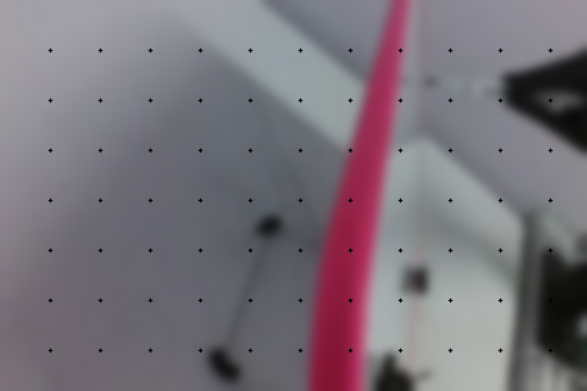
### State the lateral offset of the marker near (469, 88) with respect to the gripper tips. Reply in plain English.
Laterally, the marker near (469, 88) lies away from the gripper tips by 7.3 cm right.

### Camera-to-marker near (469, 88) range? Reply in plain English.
The z-distance from the camera to the marker near (469, 88) is 32.0 cm.

